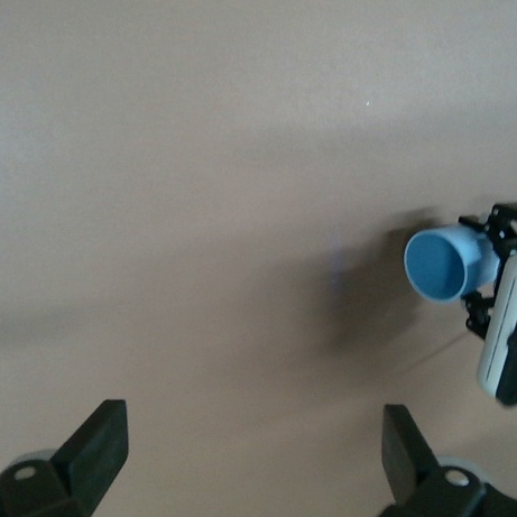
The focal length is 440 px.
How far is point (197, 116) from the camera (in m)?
0.401
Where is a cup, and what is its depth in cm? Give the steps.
Position in the image: (445, 262)
Opposite edges: (434, 228), (465, 294)
Size in pixels = sqrt((465 - 434)**2 + (294 - 228)**2) = 73 px
True size ~ 6.5 cm
Distance from the camera = focal length * true size / size in pixels = 440 * 6.5 / 73 = 39.2 cm
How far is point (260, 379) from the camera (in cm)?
48.7
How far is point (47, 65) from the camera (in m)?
0.360
